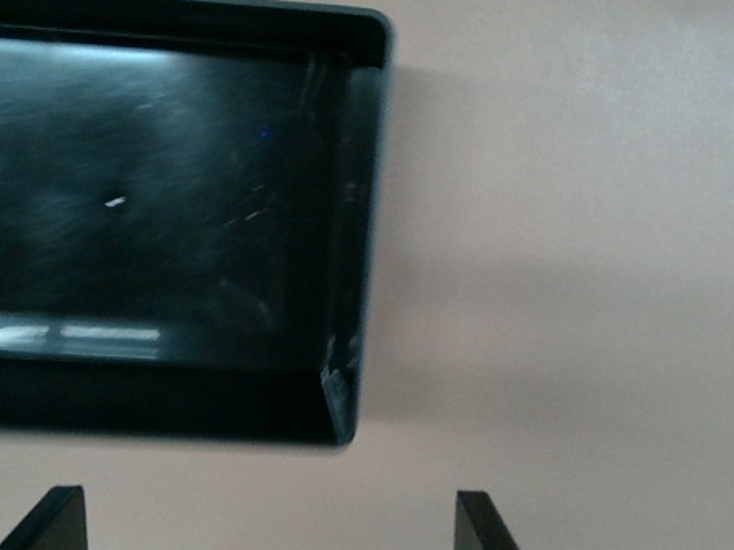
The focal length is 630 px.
lateral move to align with the box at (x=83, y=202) (inches; count right as positive) ... -6
depth of the box (inches) ... 16
